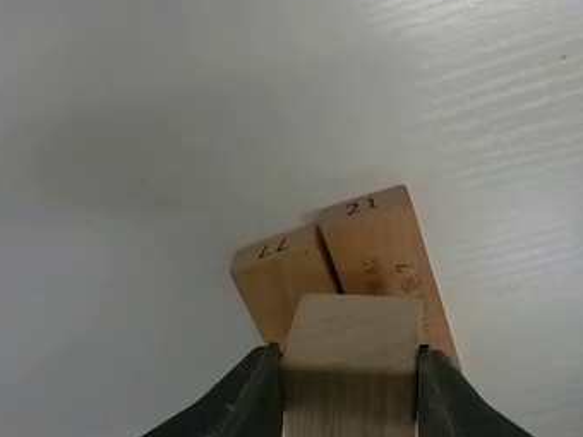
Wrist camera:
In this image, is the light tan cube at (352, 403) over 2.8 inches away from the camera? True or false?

True.

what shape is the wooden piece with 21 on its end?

a rectangular block

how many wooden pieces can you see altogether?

three

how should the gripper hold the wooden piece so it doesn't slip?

squeeze firmly on opposite flat sides

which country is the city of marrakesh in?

morocco

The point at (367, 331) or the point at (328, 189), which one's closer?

The point at (367, 331).

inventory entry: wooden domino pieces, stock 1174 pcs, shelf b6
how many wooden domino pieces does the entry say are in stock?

the entry lists 1174 pcs in stock.

